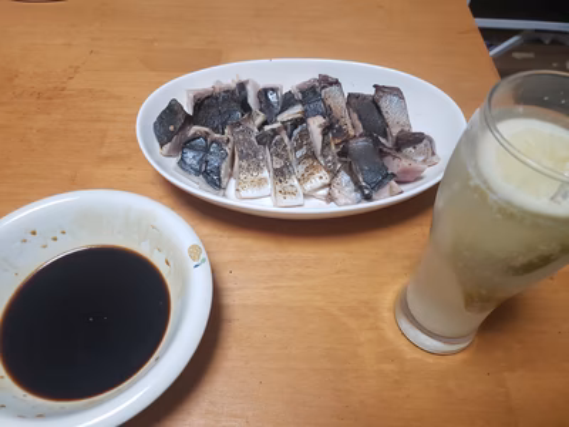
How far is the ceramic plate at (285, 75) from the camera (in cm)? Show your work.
Edges: (136, 137), (460, 137)
Physical span ≈ 26.6 cm
Span in the image = 460 - 136 = 324 px
Focal length ≈ 430 px
Depth = focal length · physical span / span in the image = 430 · 26.6 / 324 = 35.3 cm
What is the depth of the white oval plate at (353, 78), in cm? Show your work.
Edges: (134, 129), (464, 129)
Physical span ≈ 27.1 cm
Span in the image = 464 - 134 = 330 px
Depth = focal length · physical span / span in the image = 430 · 27.1 / 330 = 35.3 cm
